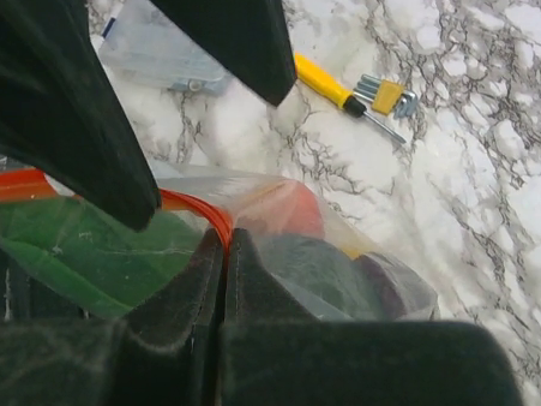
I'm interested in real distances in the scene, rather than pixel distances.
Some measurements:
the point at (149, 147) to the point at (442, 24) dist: 32.5 cm
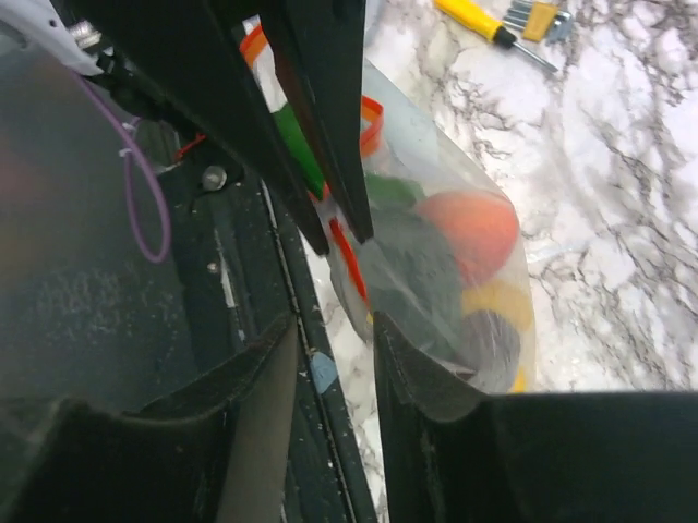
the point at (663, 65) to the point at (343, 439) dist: 43.5 cm
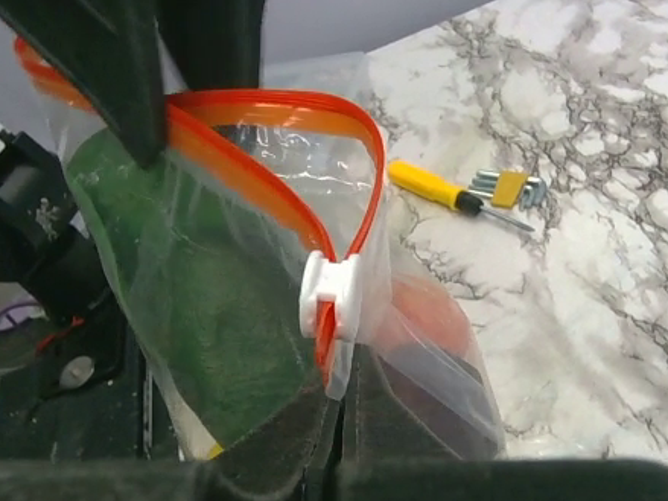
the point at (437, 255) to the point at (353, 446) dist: 36.4 cm
